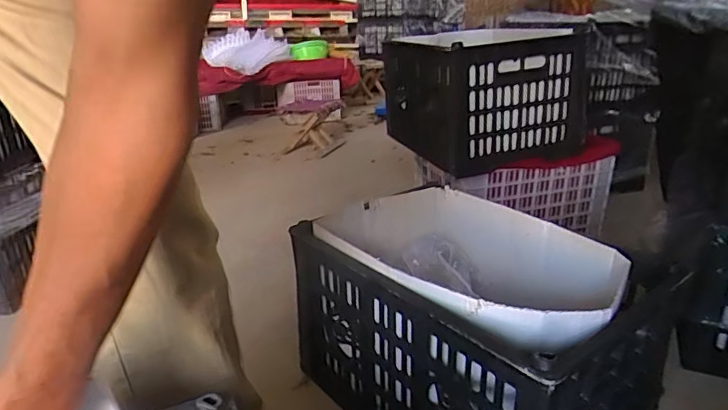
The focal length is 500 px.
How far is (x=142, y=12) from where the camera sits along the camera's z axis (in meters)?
0.265

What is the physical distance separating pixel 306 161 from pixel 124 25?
2.038 meters

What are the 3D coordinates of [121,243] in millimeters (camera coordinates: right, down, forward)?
(-152, 24, 313)

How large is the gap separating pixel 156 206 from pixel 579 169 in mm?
1170

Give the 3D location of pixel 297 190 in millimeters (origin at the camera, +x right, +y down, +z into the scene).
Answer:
(-306, -64, 2280)

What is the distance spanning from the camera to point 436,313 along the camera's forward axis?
598mm

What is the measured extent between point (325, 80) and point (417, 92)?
1.626 meters

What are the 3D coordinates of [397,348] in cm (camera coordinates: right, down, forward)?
(4.6, 19.7, 68.9)

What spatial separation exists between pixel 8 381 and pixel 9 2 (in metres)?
0.291

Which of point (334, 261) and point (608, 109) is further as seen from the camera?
point (608, 109)

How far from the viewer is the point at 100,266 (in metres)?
0.313

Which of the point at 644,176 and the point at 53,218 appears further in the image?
the point at 644,176

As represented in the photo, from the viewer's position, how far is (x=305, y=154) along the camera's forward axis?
2282mm

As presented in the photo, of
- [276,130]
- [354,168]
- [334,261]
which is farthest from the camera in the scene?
[276,130]

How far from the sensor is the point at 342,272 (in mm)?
746

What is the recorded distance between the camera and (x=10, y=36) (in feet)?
1.322

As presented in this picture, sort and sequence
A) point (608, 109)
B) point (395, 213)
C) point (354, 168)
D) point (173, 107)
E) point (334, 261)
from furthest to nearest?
point (354, 168), point (608, 109), point (395, 213), point (334, 261), point (173, 107)

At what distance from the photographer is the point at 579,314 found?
0.571m

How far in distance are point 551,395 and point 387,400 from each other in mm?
311

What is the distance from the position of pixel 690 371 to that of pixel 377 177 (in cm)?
140.4

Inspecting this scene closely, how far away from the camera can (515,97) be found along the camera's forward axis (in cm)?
112.4

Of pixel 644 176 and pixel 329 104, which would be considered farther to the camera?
pixel 329 104

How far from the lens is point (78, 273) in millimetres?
314
